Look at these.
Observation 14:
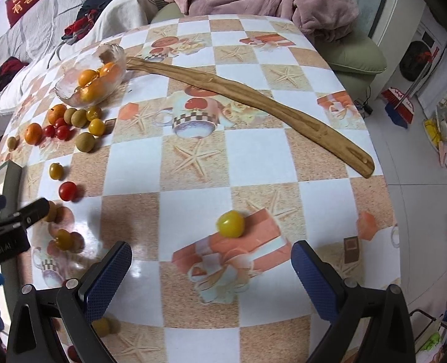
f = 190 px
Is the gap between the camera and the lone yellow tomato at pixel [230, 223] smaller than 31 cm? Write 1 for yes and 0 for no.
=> 1
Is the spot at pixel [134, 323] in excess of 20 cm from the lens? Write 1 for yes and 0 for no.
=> 0
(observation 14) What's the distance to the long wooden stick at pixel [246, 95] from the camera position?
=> 20.4 cm, roughly.
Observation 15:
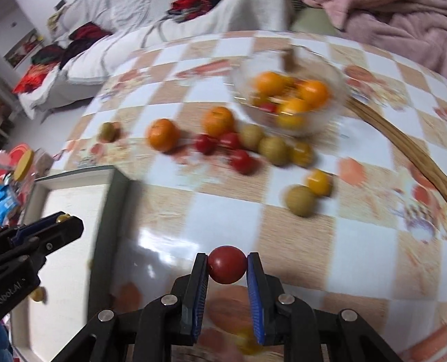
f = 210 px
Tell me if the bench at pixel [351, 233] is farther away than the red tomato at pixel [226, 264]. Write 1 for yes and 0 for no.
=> 1
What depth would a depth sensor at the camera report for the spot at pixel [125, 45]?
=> Estimated at 83.4 cm.
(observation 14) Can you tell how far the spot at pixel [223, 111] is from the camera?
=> About 20.7 cm.
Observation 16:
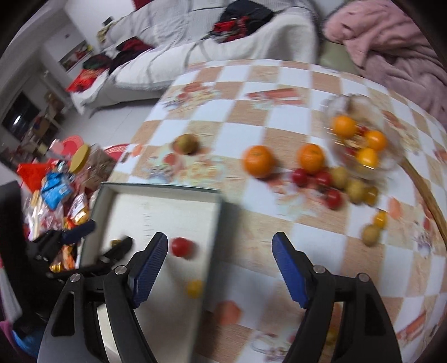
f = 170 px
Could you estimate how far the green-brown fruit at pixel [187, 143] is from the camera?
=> 23.9 cm from the camera.
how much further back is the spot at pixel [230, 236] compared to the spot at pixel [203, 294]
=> Something like 3.5 cm.
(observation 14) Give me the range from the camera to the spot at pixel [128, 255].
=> Roughly 10.0 cm from the viewpoint.
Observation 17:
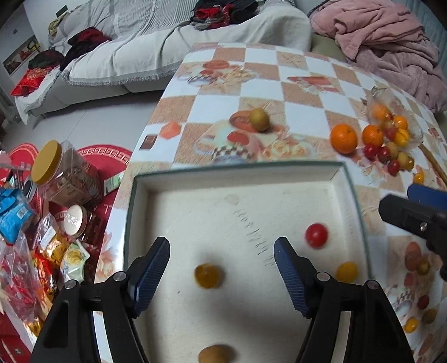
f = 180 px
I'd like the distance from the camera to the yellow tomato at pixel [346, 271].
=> It's roughly 12.4 cm from the lens.
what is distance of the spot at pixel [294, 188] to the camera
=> Around 18.1 cm.
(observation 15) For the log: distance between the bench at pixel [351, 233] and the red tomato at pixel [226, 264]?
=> Around 11.7 cm.
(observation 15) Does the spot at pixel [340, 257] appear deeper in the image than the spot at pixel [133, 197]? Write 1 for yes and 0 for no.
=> 0
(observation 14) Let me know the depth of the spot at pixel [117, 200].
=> The depth is 16.8 cm.
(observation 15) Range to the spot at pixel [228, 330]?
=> Somewhere near 13.7 cm.
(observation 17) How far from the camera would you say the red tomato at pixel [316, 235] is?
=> Roughly 14.0 cm.
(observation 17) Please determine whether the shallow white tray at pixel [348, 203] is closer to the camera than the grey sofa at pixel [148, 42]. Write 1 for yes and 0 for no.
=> 1
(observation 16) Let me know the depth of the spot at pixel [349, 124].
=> The spot at pixel [349, 124] sits about 16.7 cm away.
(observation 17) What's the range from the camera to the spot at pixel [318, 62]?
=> 30.7 cm, roughly.
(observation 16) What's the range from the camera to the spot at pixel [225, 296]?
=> 16.2 cm or so.
